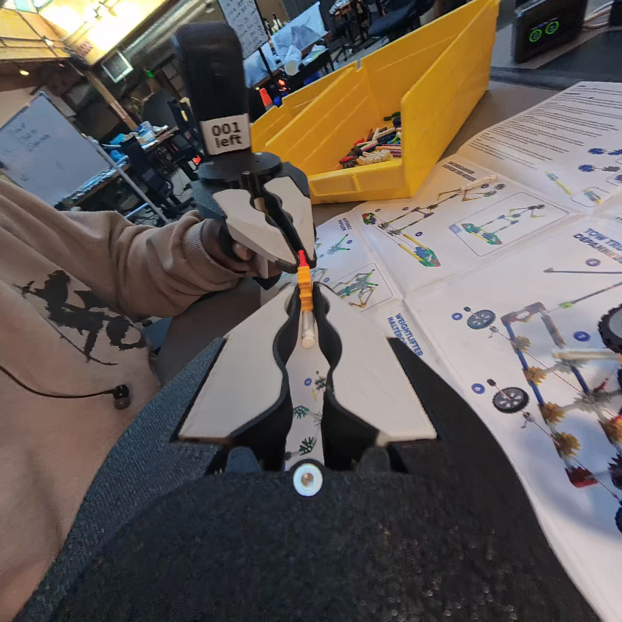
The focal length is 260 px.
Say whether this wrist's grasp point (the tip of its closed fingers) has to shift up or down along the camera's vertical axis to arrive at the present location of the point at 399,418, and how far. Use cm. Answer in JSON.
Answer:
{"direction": "down", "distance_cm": 4.2}

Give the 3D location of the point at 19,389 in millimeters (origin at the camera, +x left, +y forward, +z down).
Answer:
(232, 207, 62)

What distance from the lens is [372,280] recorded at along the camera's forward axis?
0.842 ft

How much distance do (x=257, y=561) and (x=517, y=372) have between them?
6.80 inches

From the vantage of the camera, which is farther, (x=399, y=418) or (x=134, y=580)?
(x=399, y=418)

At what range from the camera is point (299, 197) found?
19.4 cm

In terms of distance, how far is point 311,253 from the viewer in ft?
0.54

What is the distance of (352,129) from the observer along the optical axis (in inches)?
18.54

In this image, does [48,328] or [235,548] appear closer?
[235,548]

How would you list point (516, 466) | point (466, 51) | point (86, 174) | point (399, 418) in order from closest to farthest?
point (399, 418) < point (516, 466) < point (466, 51) < point (86, 174)

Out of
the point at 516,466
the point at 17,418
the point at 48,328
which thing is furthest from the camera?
the point at 48,328

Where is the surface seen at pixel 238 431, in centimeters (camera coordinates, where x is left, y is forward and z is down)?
(1.8, 6.4, 2.9)

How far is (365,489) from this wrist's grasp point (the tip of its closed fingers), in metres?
0.11

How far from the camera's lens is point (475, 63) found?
1.067 feet

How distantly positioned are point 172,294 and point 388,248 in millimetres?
291

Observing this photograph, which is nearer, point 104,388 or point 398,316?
point 398,316

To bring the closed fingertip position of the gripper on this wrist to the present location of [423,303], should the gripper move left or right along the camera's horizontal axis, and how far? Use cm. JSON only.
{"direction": "right", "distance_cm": 9.2}

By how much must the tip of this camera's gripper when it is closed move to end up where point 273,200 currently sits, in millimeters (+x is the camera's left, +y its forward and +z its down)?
(29, 46, -70)

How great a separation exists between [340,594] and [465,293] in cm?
20.7

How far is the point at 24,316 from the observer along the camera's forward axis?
0.770 ft

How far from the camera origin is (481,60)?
13.31 inches

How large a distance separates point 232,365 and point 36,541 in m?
0.23

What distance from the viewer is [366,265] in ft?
0.90

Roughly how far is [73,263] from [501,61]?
72.1 cm

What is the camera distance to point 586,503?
11.3 centimetres

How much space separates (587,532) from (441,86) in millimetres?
373

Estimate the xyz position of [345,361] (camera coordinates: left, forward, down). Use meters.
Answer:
(-0.011, 0.085, 0.016)
